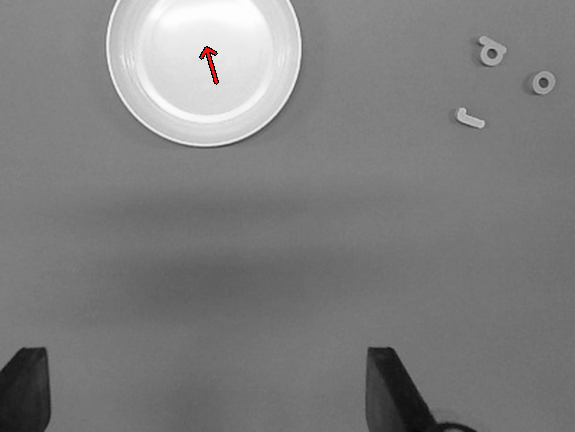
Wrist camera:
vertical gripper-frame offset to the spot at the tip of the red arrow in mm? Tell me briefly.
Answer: It's 138mm up.
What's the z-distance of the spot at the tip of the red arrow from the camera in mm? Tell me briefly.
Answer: It's roughly 565mm from the lens.
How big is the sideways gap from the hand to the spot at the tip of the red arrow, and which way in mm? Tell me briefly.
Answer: Just about 29mm to the left.
